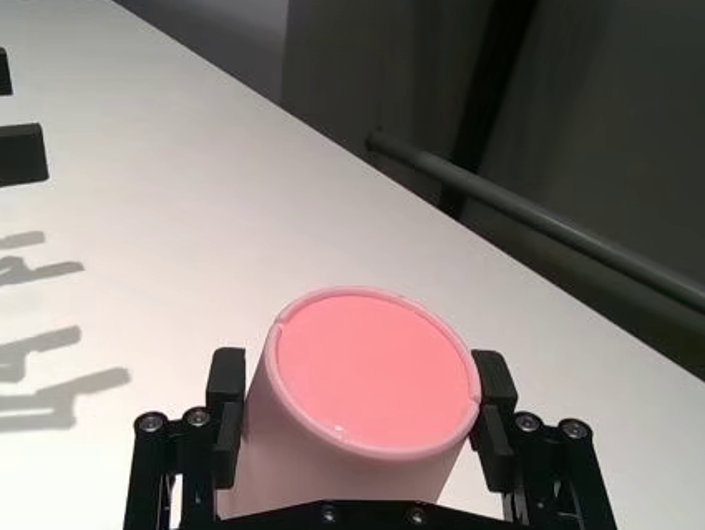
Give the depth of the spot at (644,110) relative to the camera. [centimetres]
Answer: 75.6 centimetres.
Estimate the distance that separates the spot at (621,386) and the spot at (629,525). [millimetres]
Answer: Close to 79 millimetres.
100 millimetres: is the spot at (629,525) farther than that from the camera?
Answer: yep
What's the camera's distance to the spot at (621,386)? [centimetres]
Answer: Somewhere near 32.0 centimetres.
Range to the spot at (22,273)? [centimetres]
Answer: Roughly 31.5 centimetres.
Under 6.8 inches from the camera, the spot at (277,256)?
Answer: nope
